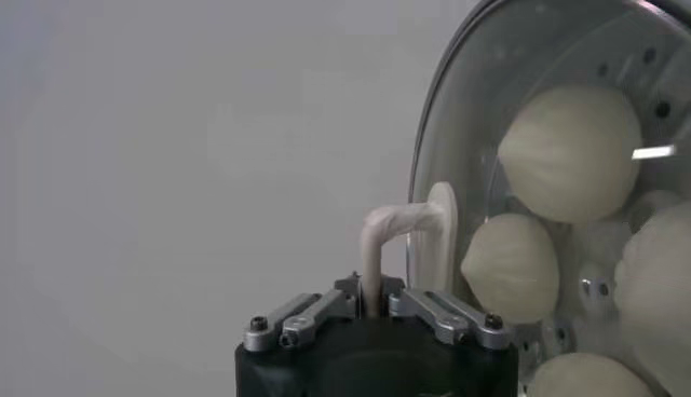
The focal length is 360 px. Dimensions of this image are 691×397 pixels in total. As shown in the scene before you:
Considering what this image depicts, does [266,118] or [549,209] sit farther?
[266,118]

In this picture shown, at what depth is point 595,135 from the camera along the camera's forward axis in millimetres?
175

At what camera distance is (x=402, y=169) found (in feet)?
1.600

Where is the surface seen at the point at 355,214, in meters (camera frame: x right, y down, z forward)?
(0.012, 0.019, 0.481)

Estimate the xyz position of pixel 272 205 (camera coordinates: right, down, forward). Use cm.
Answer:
(-9.8, 0.7, 46.7)

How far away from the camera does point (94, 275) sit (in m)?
0.450

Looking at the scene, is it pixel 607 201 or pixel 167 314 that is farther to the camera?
pixel 167 314

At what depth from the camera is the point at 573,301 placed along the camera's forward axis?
8.58 inches

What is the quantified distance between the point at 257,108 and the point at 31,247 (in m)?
0.335

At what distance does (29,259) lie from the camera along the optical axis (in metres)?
0.445

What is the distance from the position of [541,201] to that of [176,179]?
41.5 cm

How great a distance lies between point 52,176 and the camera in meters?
0.442

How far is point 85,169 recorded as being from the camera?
0.444 m

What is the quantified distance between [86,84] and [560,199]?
52.8 centimetres

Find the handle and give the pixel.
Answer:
[398, 226]

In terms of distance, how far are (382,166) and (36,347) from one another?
0.505 m

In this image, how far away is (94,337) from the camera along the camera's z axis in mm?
453
